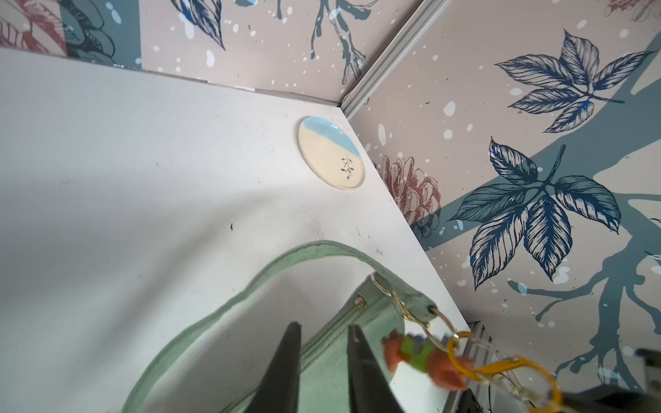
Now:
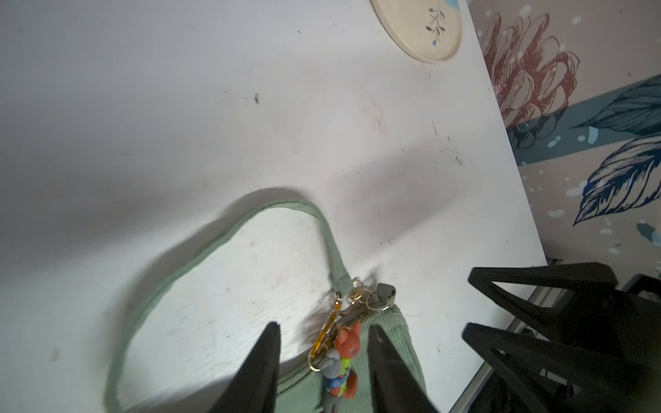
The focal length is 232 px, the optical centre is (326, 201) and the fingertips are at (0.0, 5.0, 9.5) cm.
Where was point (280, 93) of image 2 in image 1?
[247, 221]
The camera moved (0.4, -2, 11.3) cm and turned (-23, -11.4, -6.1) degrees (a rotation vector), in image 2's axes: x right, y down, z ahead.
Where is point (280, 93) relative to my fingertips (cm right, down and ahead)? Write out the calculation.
Match in image 1: (247, 221)
Lens distortion: small, but non-square pixels can throw off triangulation
Depth by eye ≈ 24.7 cm
Right of the camera ≈ -4.9 cm
Down from the camera ≈ -10.8 cm
From the fingertips = (right, down, depth) - fingertips = (-4.9, -10.8, 24.7) - (0.0, 5.0, 9.5) = (-4.9, -15.8, 15.2) cm
Between the fingers? no
